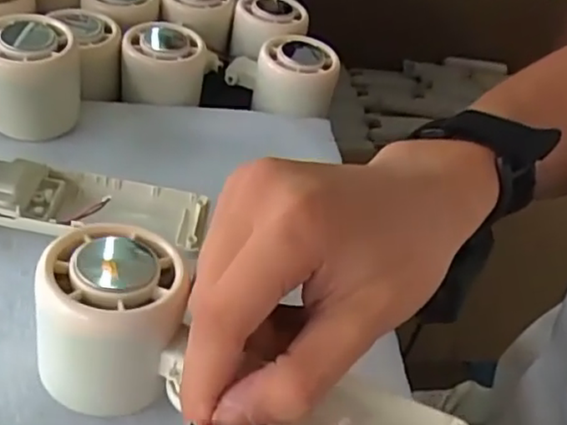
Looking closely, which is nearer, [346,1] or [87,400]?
[87,400]

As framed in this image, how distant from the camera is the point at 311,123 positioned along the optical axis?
43.8 cm

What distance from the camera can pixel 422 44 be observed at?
1018 mm

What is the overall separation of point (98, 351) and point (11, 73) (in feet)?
0.623

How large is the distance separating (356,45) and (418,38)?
104mm

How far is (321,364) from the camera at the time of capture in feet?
0.694

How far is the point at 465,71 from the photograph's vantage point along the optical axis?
1.051 metres

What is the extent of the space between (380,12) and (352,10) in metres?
0.048

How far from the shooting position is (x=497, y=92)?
14.29 inches

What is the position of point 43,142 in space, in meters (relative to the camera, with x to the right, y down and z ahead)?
(-0.143, -0.042, 0.372)

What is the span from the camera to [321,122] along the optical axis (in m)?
0.439

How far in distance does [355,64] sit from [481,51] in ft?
0.681

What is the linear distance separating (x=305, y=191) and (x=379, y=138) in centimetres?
71.4

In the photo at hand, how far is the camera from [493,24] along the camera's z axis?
1025mm

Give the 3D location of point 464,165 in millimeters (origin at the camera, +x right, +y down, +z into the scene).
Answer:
(76, -20, 275)

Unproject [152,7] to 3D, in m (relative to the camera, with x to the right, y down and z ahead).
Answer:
(-0.096, -0.150, 0.459)

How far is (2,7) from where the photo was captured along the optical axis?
0.423 meters

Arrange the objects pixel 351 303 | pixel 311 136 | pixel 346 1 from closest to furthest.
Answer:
pixel 351 303 < pixel 311 136 < pixel 346 1

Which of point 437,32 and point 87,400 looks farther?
point 437,32

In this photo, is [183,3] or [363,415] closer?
[363,415]

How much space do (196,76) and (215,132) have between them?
1.73 inches

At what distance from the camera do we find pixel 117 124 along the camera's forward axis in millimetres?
397

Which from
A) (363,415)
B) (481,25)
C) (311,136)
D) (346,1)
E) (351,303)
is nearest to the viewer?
(351,303)
